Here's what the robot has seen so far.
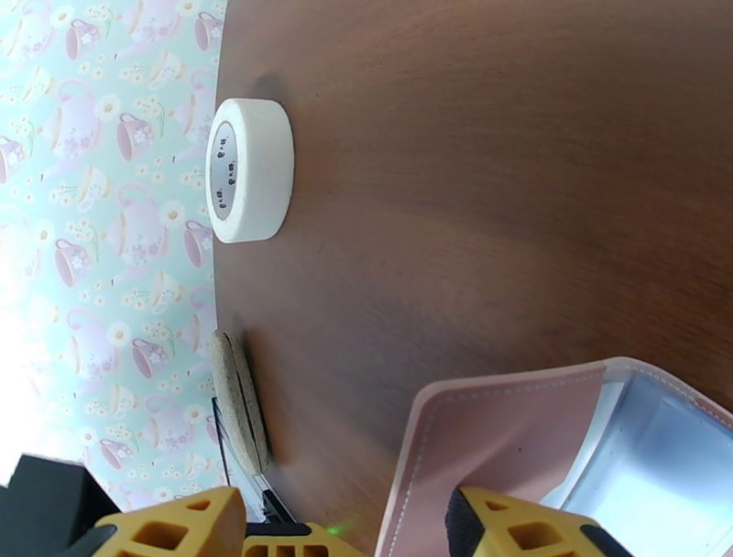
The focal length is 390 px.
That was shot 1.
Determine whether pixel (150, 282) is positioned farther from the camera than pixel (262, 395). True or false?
true
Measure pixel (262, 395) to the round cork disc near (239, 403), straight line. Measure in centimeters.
Just about 2.6 cm.
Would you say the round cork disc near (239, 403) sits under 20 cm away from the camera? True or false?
false
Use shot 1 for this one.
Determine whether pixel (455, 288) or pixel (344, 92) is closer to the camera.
Looks like pixel (455, 288).
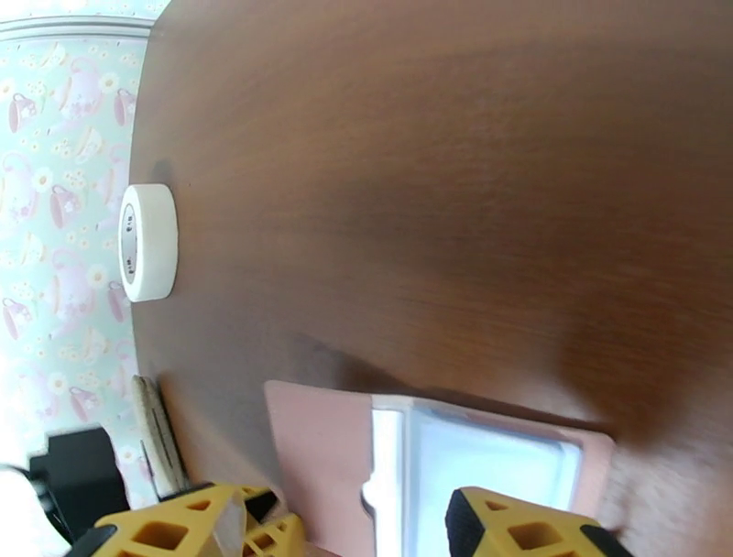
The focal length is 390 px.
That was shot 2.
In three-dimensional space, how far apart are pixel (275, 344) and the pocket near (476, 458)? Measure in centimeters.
About 13.6 cm apart.
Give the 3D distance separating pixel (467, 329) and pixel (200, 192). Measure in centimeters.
Around 23.3 cm.
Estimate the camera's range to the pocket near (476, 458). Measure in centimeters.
12.9 cm, roughly.
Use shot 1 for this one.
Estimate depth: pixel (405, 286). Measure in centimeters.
Estimated at 18.3 cm.
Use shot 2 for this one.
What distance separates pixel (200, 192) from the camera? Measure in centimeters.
That's 27.2 cm.
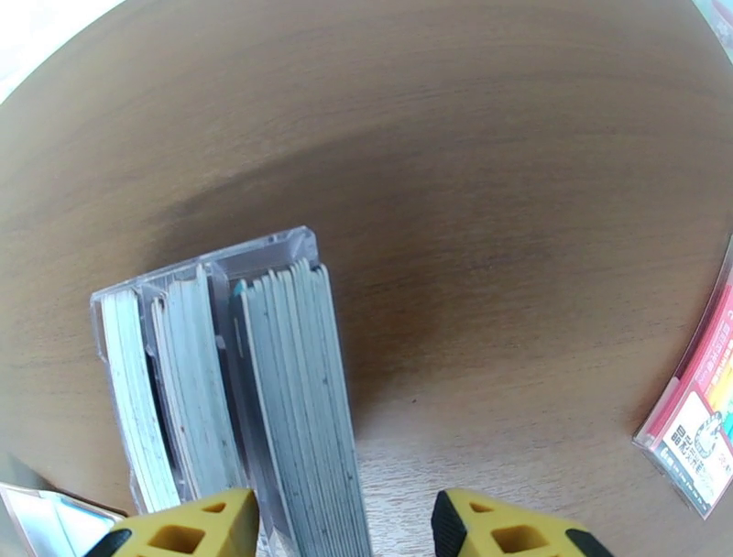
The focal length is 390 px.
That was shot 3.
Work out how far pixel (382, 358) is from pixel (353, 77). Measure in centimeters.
Estimated: 12.9 cm.
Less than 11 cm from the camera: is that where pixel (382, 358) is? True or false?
false
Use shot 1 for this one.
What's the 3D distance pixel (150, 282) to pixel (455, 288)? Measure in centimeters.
Close to 45.2 cm.
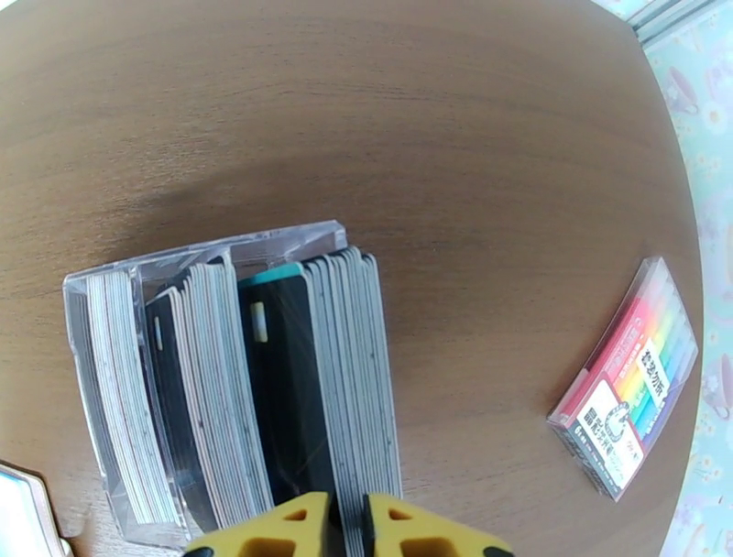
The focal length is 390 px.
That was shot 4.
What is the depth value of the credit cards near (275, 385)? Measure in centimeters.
I'd estimate 10.3 cm.
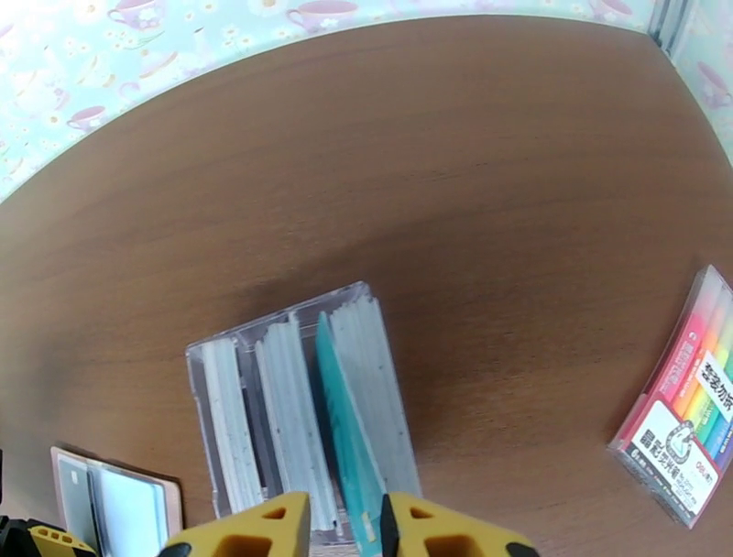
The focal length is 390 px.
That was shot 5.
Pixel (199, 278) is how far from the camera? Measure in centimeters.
Maybe 24.6 cm.
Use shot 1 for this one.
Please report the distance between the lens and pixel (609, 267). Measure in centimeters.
10.1 cm, roughly.
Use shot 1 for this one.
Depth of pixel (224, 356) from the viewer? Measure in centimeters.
I'd say 36.5 cm.
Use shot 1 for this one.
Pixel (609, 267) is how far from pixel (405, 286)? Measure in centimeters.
Roughly 9.9 cm in a straight line.
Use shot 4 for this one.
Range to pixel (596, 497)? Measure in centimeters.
Close to 20.8 cm.
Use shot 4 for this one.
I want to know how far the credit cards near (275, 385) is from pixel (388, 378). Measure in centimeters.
It comes to 3.1 cm.
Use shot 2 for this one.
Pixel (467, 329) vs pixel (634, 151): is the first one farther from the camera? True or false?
true
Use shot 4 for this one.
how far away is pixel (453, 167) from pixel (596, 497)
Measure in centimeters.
It comes to 24.2 cm.
